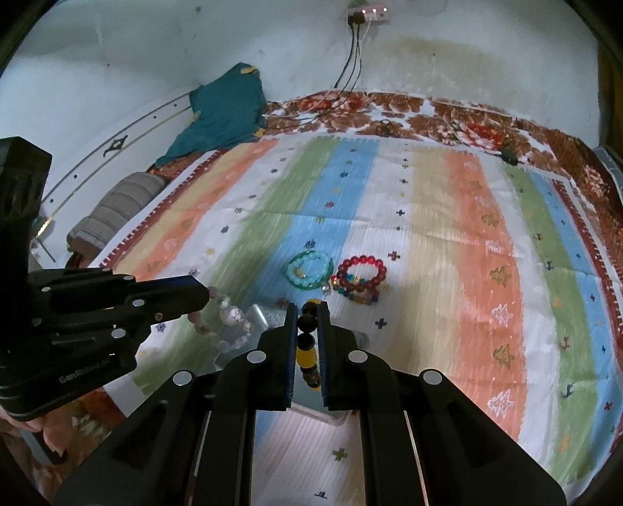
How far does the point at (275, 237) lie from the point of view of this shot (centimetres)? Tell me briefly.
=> Looking through the camera, the point at (275, 237) is about 43.6 centimetres away.
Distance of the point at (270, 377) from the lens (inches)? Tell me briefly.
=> Along the camera's viewing axis, the point at (270, 377) is 2.8 inches out.
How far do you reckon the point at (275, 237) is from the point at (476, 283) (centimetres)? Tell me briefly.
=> From the point at (275, 237) to the point at (476, 283) it is 35.2 centimetres.
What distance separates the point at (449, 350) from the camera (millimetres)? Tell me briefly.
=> From where the picture was taken, the point at (449, 350) is about 249 millimetres away.
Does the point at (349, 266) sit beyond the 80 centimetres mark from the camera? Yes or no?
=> no
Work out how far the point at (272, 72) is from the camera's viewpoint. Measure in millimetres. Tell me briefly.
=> The estimated depth of the point at (272, 72) from the camera is 877 millimetres.
